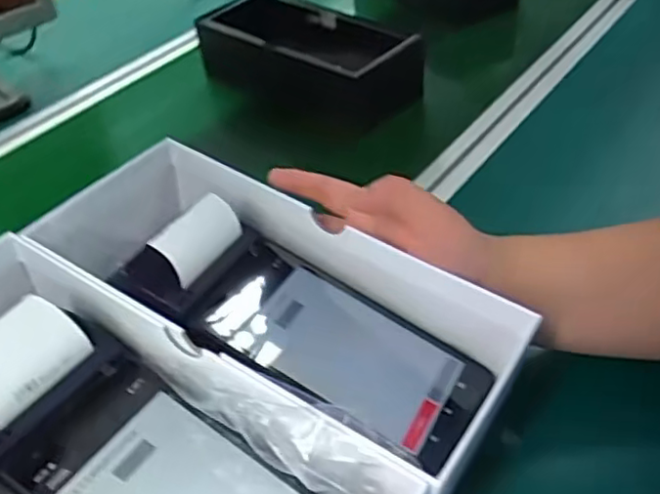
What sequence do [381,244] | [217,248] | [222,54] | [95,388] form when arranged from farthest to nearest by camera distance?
[222,54]
[217,248]
[381,244]
[95,388]

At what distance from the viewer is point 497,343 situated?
0.368 meters

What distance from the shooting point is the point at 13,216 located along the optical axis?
73.5 cm

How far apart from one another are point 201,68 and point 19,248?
0.519m

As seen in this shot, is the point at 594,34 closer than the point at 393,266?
No

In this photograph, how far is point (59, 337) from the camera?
328mm

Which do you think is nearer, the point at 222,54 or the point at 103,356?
the point at 103,356

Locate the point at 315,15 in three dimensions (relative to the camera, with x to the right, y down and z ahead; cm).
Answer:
(-1.7, -27.9, 79.2)

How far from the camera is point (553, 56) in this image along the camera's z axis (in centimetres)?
78.2

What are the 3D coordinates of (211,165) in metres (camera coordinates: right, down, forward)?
(-0.075, -0.052, 0.418)

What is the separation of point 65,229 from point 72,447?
135mm

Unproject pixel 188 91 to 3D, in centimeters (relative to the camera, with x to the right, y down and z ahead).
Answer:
(-18.1, -19.9, 84.6)

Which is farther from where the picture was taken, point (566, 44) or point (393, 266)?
point (566, 44)

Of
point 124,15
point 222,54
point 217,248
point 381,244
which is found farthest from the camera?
point 124,15

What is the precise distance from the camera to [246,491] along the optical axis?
1.125ft

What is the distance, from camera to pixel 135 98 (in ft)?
2.675

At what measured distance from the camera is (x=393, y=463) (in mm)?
273

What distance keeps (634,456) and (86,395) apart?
12.62 inches

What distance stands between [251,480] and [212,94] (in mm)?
612

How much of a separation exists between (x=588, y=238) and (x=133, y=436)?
28.5cm

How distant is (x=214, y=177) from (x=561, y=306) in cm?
22.9

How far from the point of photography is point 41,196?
2.533 feet

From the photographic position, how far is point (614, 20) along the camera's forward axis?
33.46 inches
